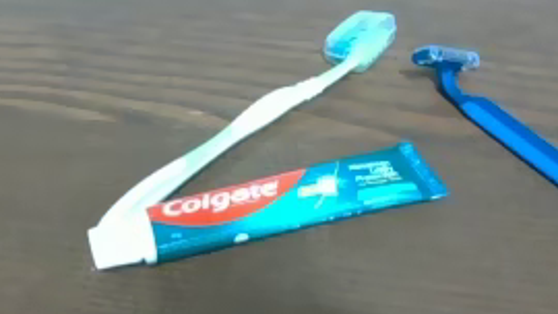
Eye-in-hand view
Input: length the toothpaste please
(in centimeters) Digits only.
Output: 14.4
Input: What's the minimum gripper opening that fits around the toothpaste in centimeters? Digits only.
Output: 2.2
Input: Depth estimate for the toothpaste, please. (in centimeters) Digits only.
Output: 27.0
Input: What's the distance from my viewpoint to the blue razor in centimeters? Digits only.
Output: 32.4
